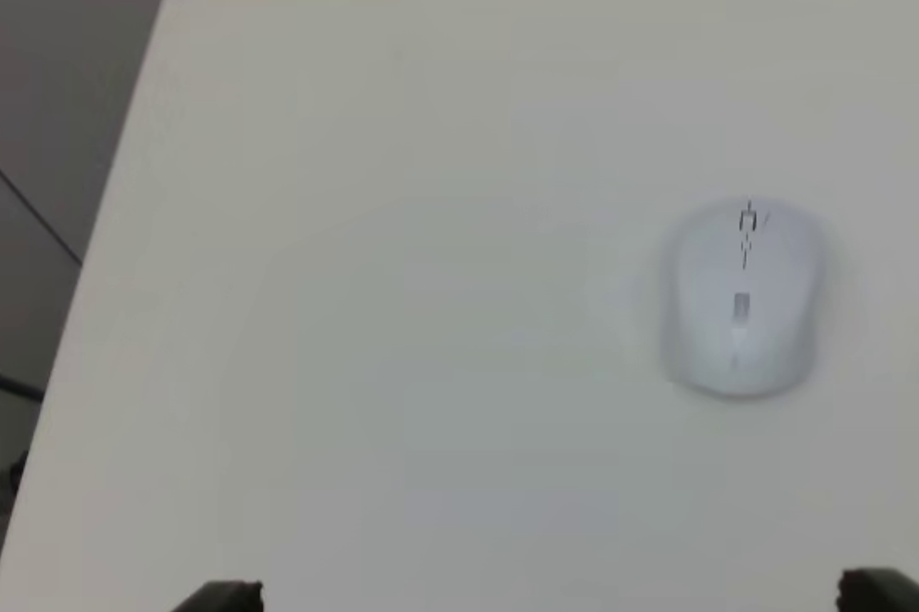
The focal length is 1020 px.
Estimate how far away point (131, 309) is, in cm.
49.2
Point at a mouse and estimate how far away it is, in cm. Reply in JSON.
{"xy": [743, 270], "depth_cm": 44.7}
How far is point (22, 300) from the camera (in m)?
0.960
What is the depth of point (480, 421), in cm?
43.8
